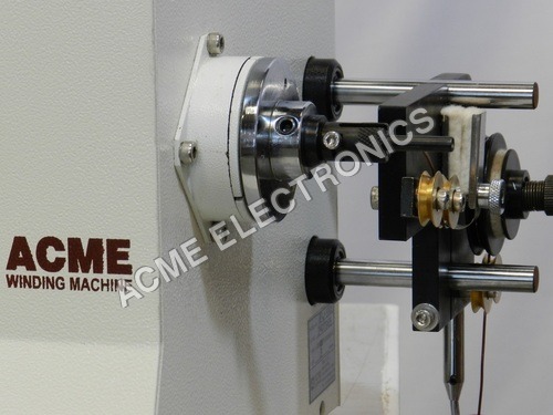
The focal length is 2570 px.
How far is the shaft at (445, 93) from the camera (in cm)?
113.1
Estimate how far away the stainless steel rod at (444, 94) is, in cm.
113.1
